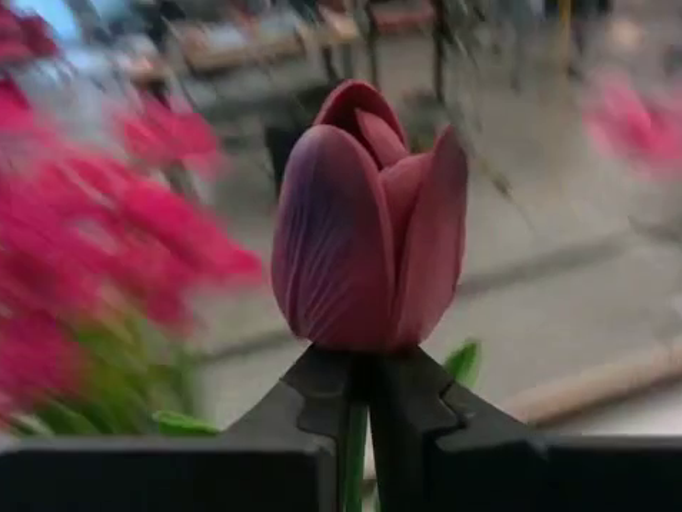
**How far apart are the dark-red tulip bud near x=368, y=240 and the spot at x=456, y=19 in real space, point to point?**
About 415 centimeters.

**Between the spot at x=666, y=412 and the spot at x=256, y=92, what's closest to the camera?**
The spot at x=666, y=412.

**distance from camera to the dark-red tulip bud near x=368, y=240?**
About 8 centimeters.

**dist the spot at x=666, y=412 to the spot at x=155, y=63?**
About 253 centimeters.

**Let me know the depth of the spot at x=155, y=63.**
About 233 centimeters.

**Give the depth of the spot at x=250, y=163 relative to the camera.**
About 317 centimeters.

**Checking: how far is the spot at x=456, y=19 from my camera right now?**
About 368 centimeters.

